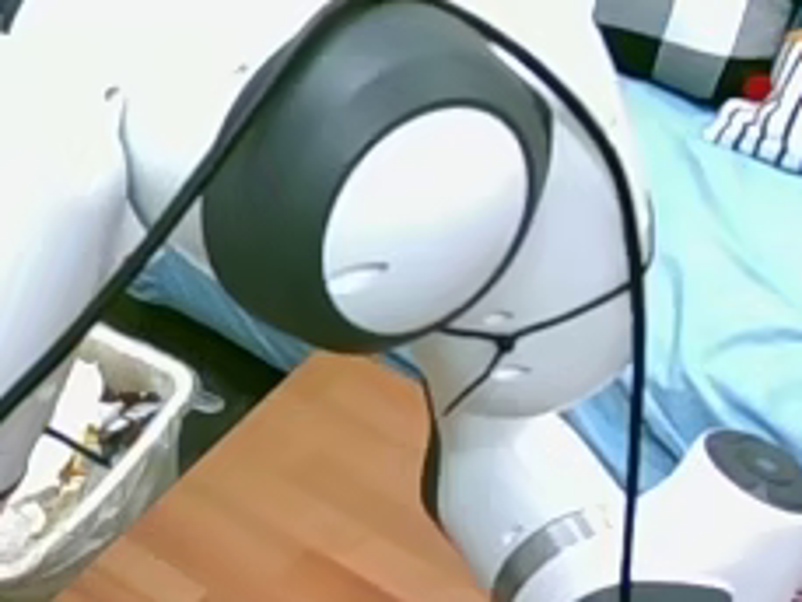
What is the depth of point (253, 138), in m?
0.354
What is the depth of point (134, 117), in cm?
39.6
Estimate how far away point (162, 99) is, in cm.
38.5
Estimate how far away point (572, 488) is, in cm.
71.3
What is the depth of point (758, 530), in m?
0.687
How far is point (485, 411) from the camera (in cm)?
55.6
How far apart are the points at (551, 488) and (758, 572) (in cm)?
11.3
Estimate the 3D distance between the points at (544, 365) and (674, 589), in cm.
21.6
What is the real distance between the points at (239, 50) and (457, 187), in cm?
6.9
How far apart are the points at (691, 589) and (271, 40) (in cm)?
43.1
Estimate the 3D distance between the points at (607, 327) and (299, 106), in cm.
21.1
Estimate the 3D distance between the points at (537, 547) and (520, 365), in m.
0.205
